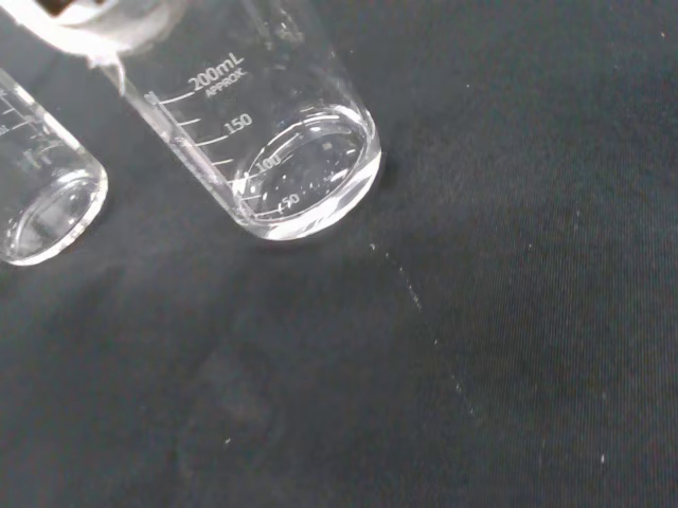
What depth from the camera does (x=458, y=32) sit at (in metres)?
0.26

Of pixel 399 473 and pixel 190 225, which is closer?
pixel 399 473

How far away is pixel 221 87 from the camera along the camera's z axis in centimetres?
18.5

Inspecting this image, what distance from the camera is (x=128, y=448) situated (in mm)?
208

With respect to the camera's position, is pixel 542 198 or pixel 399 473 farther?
pixel 542 198

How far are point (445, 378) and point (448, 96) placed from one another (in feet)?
0.38

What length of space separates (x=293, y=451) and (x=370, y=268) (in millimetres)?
62

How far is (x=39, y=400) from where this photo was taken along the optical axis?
9.47 inches

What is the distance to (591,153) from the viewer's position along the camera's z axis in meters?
0.20

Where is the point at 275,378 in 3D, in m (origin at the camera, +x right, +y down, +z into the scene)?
(-0.020, 0.038, 0.198)

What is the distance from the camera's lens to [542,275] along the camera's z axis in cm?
18.0

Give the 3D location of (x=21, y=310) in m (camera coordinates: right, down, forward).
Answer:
(-0.138, 0.024, 0.281)

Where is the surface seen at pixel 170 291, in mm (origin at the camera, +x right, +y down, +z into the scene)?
(-65, 14, 245)

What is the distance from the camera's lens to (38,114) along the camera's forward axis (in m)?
0.29

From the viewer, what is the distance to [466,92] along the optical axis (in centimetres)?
24.0

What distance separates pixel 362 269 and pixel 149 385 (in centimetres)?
8.3

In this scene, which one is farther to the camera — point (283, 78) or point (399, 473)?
point (283, 78)

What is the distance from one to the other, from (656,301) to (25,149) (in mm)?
250

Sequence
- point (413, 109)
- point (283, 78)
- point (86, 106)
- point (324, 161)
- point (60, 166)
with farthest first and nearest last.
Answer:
point (86, 106) → point (60, 166) → point (413, 109) → point (324, 161) → point (283, 78)

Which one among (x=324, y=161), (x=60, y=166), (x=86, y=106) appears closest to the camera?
(x=324, y=161)

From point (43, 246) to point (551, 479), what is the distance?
241 millimetres

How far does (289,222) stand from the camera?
22.6 centimetres
